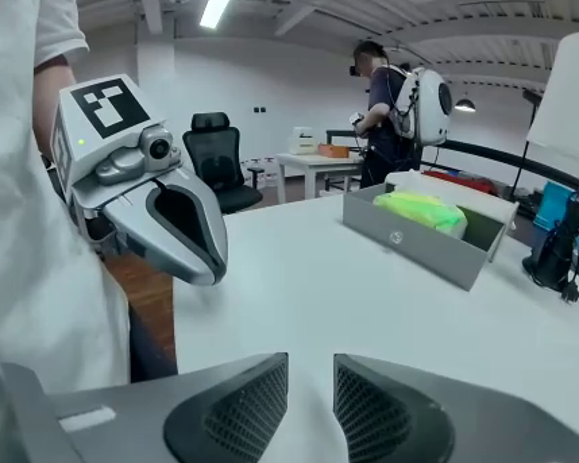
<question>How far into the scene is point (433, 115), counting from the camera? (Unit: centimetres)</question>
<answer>85.9 cm.</answer>
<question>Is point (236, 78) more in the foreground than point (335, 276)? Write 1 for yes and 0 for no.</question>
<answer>0</answer>
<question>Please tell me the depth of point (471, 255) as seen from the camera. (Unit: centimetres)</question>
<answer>17.8 cm.</answer>
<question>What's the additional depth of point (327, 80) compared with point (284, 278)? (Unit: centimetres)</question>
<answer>322.3 cm.</answer>
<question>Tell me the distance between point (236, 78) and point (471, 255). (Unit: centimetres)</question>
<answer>403.3 cm.</answer>
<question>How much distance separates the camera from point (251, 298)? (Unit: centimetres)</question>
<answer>21.0 cm.</answer>
